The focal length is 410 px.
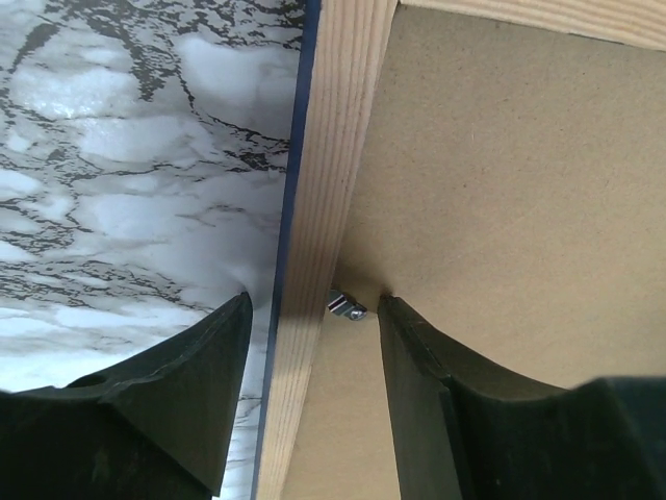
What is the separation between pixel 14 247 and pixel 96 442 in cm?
9.5

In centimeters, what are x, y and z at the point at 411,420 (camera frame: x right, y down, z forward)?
(1.9, 4.1, 10.0)

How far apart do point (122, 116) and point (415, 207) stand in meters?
0.087

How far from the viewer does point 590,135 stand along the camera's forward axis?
0.125 metres

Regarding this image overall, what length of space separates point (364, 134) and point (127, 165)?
2.51 inches

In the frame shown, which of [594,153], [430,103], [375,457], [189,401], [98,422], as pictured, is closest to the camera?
[98,422]

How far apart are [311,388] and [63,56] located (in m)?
0.151

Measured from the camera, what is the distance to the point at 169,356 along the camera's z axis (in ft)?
0.290

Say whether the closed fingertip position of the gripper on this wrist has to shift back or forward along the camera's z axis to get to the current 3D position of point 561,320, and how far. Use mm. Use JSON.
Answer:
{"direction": "forward", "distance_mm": 36}

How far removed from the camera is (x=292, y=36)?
0.096m

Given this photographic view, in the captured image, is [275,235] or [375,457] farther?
[375,457]

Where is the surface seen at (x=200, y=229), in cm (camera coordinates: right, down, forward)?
(-4.2, -0.8, 12.7)

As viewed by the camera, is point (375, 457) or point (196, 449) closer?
point (196, 449)

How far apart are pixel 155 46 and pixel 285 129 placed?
1.41 inches

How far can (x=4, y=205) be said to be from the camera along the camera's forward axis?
0.109 meters

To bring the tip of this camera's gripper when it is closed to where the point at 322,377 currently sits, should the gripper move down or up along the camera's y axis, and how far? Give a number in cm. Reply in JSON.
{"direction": "down", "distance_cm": 3.6}

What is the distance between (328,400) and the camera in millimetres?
196

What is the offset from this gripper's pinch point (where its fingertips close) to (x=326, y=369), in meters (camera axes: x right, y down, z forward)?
(0.002, 0.031, 0.030)

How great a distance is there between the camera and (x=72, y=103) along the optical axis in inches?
3.78

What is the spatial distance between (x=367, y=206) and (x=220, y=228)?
0.153 feet

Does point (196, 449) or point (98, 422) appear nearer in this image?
point (98, 422)

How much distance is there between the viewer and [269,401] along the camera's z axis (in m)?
0.174

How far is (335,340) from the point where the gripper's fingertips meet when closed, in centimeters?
2.5

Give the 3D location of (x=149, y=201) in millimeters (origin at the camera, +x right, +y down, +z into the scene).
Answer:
(-54, -15, 117)

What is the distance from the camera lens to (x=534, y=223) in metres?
0.144

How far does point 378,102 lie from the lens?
10.6 cm

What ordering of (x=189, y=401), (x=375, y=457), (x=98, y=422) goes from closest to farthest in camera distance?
(x=98, y=422), (x=189, y=401), (x=375, y=457)
